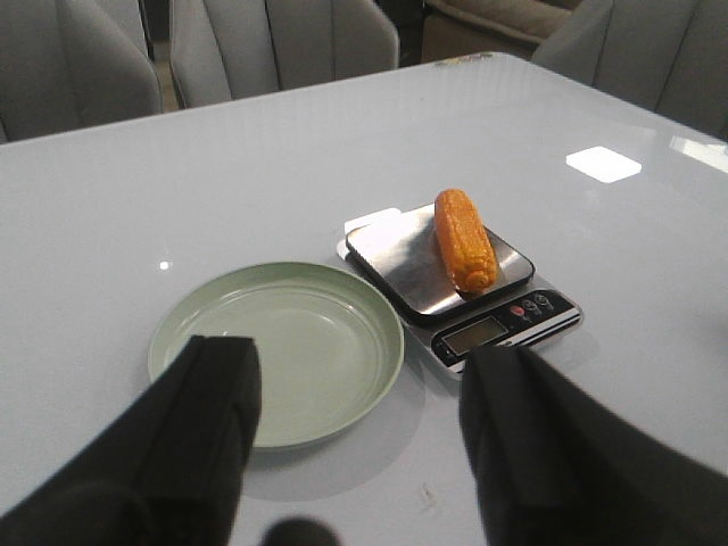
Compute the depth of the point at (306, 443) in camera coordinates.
0.366m.
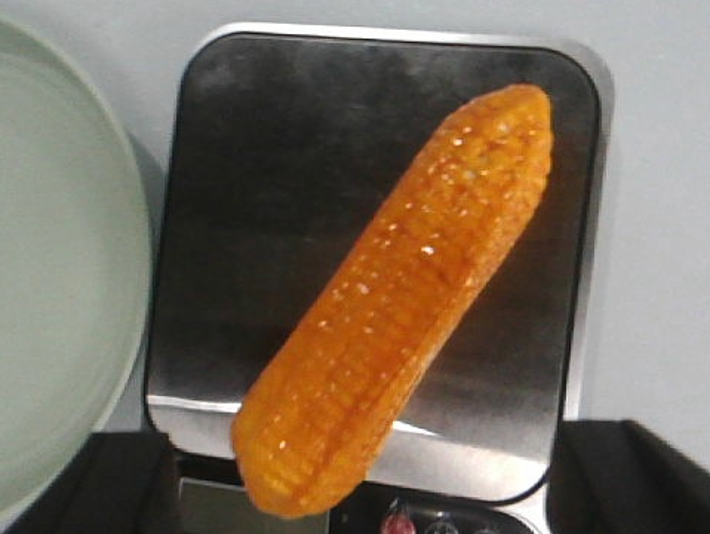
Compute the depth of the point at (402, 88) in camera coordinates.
0.232m.
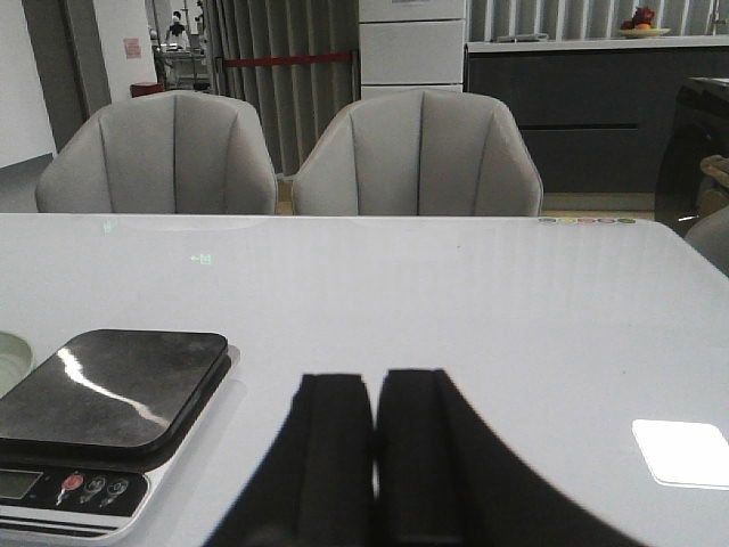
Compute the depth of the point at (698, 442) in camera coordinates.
0.389m.
